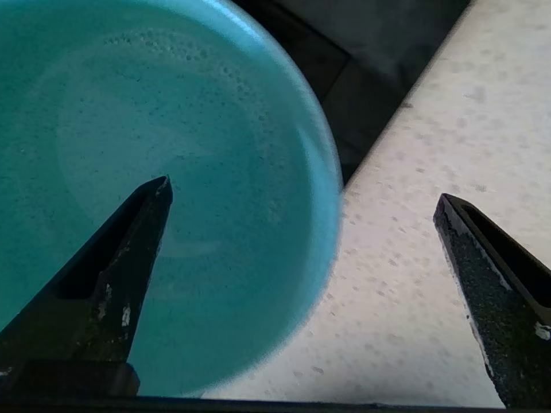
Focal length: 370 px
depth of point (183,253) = 15.5 centimetres.
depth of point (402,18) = 13.5 centimetres.
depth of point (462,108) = 15.0 centimetres.
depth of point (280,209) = 14.3 centimetres.
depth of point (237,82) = 13.4 centimetres.
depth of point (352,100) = 14.2 centimetres.
